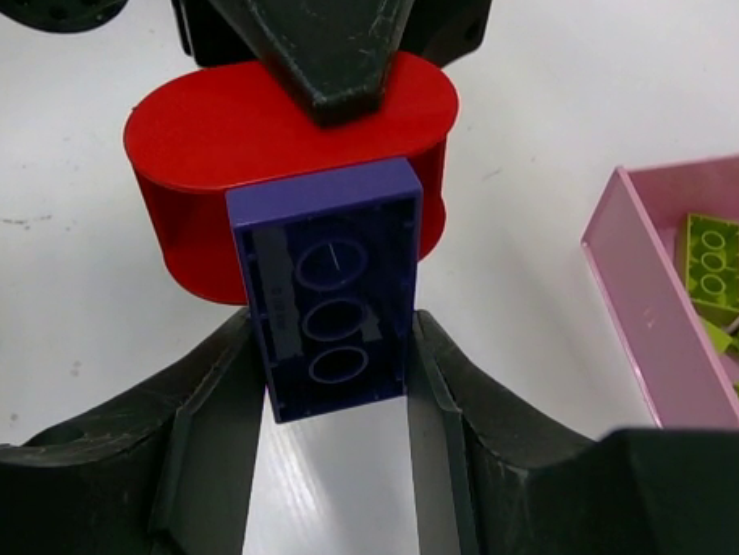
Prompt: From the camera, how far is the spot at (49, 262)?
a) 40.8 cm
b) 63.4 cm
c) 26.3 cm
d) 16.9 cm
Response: a

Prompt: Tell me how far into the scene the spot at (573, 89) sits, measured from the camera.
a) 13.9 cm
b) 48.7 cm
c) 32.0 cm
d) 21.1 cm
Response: b

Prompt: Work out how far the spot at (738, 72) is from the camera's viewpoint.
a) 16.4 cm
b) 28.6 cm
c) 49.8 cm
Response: c

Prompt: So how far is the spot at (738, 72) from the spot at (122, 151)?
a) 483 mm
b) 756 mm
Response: a

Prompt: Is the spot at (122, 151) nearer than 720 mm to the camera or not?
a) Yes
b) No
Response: a

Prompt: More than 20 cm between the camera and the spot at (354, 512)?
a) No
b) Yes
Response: b

